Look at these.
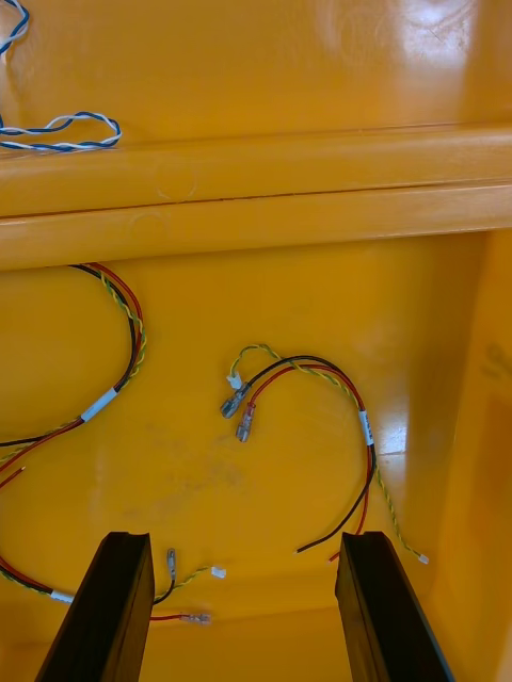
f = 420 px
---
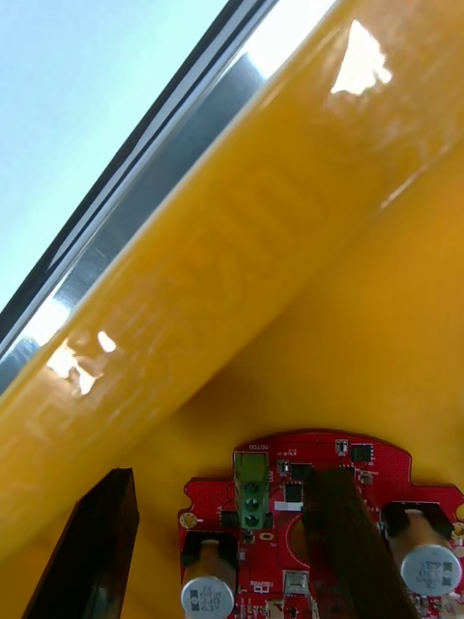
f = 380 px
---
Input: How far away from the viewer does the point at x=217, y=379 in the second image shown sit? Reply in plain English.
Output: Roughly 0.116 metres from the viewpoint.
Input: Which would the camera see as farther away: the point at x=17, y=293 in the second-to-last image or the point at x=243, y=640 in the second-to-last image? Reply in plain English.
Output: The point at x=243, y=640 in the second-to-last image, it's more distant.
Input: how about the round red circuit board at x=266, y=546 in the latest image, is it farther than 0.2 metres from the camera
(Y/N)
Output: N
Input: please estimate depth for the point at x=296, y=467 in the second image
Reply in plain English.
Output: Somewhere near 0.118 metres.
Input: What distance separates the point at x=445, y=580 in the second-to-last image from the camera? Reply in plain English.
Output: 0.279 metres or so.
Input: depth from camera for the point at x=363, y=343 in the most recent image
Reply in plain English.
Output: Around 0.109 metres.
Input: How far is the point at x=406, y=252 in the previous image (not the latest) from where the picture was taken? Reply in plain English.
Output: I'd say 0.203 metres.
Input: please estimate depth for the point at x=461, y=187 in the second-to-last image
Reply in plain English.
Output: It's roughly 0.129 metres from the lens.
